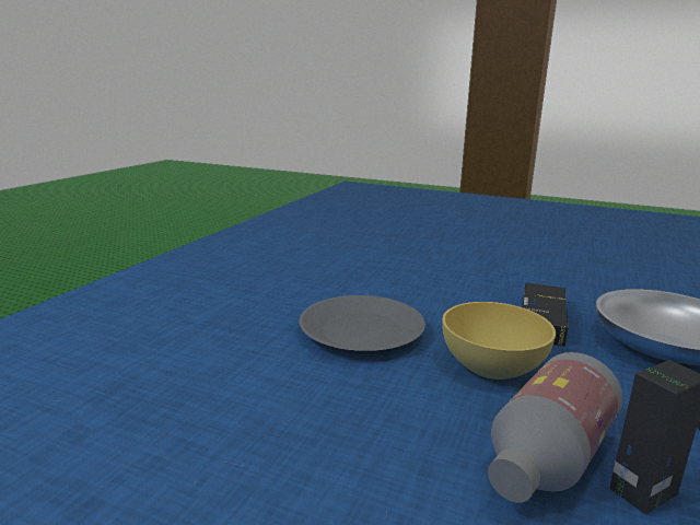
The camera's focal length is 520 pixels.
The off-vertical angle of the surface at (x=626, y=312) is 53 deg.
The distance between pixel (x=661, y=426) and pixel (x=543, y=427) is 7.2 centimetres.
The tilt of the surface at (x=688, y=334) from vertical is 67 deg.
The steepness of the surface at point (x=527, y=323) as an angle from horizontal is 77 deg.
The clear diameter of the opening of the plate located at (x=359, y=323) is 13.5 centimetres.
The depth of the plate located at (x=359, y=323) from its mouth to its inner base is 1.2 centimetres.
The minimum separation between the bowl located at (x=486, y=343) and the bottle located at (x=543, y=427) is 2.0 centimetres.
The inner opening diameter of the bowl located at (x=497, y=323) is 10.3 centimetres.
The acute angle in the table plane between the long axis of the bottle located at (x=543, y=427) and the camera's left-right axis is 50 deg.
